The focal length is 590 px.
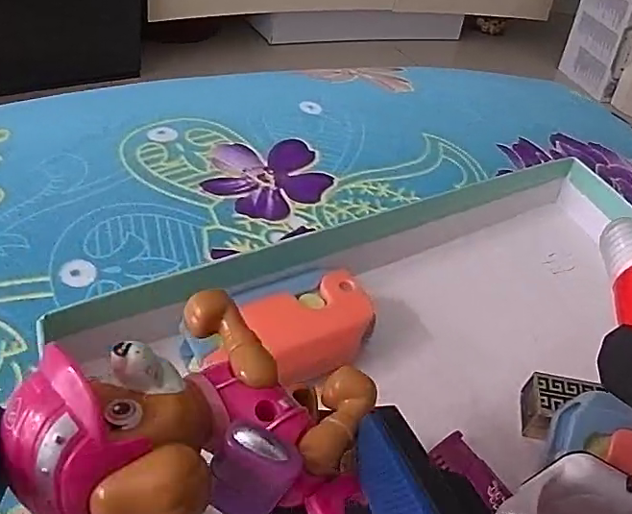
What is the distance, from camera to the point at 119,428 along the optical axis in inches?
3.77

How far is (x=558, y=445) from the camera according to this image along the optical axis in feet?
0.622

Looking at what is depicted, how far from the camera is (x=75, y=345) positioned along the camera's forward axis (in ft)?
0.635

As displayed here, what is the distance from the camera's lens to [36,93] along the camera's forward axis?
1.107m

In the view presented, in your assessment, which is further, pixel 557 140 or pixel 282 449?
pixel 557 140

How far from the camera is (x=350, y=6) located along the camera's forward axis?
137.9 cm

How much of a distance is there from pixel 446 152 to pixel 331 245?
135 mm

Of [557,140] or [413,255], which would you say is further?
[557,140]

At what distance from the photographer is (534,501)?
0.151 meters

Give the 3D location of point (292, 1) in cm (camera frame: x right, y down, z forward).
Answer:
(-3.4, -59.7, 129.8)

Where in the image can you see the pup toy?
(159, 442)

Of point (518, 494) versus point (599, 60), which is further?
point (599, 60)

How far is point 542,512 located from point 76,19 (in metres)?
1.186

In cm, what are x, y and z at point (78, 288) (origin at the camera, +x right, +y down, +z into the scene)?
(-9.5, 1.3, 22.4)

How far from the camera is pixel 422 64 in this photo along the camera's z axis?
4.971 feet

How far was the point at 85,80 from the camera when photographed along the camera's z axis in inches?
45.09

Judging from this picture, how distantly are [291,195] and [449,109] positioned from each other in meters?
0.149

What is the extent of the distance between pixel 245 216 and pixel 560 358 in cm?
15.8
